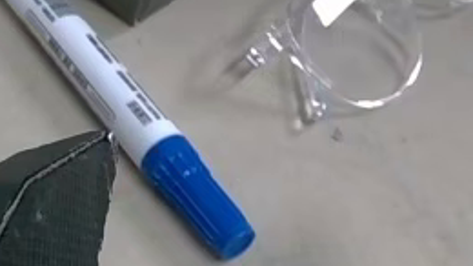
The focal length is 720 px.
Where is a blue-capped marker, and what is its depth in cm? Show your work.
Position in the image: (148, 135)
Endpoints: (95, 112), (134, 79)
Size in pixels = sqrt((134 - 95)**2 + (112 - 79)**2) = 51 px
True size ~ 1.0 cm
Depth = focal length * true size / size in pixels = 720 * 1.0 / 51 = 14.1 cm
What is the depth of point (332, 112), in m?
0.172
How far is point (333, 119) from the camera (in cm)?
17.0
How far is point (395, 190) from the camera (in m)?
0.157
